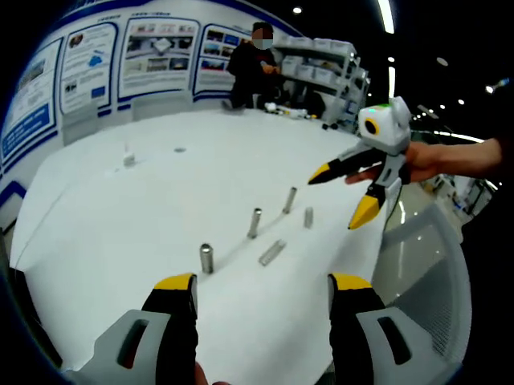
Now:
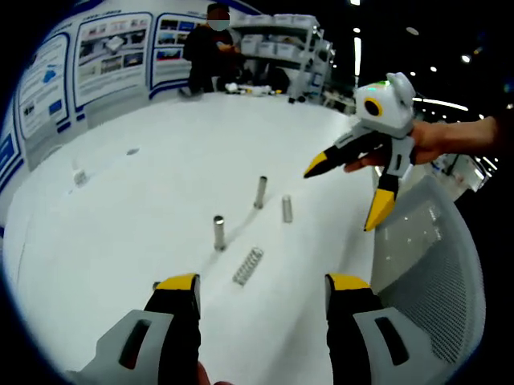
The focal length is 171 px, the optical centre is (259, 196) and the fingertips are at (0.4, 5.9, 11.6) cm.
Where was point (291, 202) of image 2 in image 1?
[312, 213]
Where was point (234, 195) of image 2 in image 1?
[267, 200]
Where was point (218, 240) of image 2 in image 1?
[251, 229]
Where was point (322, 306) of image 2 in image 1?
[326, 305]
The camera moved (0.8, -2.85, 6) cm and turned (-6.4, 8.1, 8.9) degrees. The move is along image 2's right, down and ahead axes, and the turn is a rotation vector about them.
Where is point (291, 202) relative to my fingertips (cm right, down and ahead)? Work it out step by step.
Same point in image 1: (312, 213)
Lens distortion: small
Without the rotation = (312, 213) rotated by (6.4, -8.1, -8.9) degrees = (287, 187)
Parallax in y = 187 − 202 = -15 px
Pixels from centre = 187 − 196 = -9 px
Depth = (focal length × move down − pixels from centre × move ahead) ÷ parallax = (171 × (-2.85) − (-9) × 6) ÷ (-15) = (-487.35 − (-54)) ÷ (-15) = -433.35 ÷ (-15) = 28.9 cm
Right of the camera = (x − centre x) × depth ÷ focal length = (291 − 259) × 28.9 ÷ 171 = 5.4 cm
Down from the camera = (y − centre y) × depth ÷ focal length = (202 − 196) × 28.9 ÷ 171 = 1.0 cm
From the fingertips = (right, down, depth) − fingertips = (5.4, 1.0, 28.9) − (0.4, 5.9, 11.6) = (5.0, -4.9, 17.3) cm
Between the fingers? no
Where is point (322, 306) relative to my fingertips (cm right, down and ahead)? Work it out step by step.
Same point in image 1: (326, 305)
Lens distortion: too large to triangulate
Depth by eye ≈ 16.8 cm
Right of the camera ≈ 7.7 cm
Down from the camera ≈ 13.6 cm
From the fingertips = (right, down, depth) − fingertips = (7.7, 13.6, 16.8) − (0.4, 5.9, 11.6) = (7.3, 7.7, 5.2) cm
Between the fingers? no
